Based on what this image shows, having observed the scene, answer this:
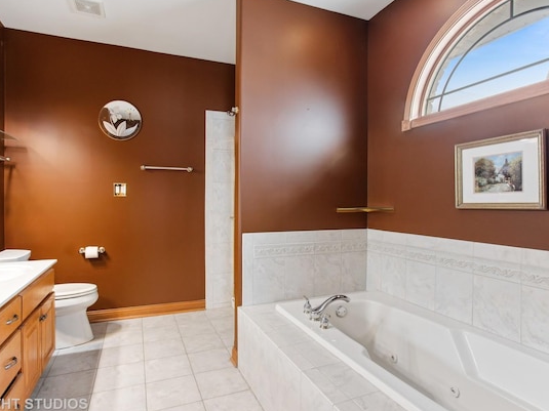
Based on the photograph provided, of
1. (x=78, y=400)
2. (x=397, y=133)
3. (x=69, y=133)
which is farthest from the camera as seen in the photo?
(x=69, y=133)

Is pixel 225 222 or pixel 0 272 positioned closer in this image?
pixel 0 272

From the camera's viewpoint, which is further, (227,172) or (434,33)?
(227,172)

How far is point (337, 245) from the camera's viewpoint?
8.41 ft

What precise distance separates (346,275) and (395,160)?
0.97m

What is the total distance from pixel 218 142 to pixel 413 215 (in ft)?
7.01

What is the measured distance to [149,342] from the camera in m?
2.64

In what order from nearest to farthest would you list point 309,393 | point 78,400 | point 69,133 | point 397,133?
1. point 309,393
2. point 78,400
3. point 397,133
4. point 69,133

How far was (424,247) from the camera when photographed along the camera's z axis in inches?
85.3

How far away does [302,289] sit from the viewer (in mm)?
2423

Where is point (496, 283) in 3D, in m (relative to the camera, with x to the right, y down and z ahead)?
(1.19, 0.42, 1.73)

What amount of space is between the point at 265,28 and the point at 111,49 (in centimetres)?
171

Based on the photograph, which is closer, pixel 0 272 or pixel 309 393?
pixel 309 393

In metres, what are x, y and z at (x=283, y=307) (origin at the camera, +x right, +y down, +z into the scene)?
(0.06, 0.68, 2.13)

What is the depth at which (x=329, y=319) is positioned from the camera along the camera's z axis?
221 cm

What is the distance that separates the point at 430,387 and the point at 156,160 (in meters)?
2.92

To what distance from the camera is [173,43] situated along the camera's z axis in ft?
10.1

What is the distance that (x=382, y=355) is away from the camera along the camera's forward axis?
82.9 inches

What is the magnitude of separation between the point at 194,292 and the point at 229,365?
1.25 m

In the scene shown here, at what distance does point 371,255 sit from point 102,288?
2540mm

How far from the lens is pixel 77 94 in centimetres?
297

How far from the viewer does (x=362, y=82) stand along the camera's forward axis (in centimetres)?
266

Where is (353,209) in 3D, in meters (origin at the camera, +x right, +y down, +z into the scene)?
(0.61, 0.03, 2.50)
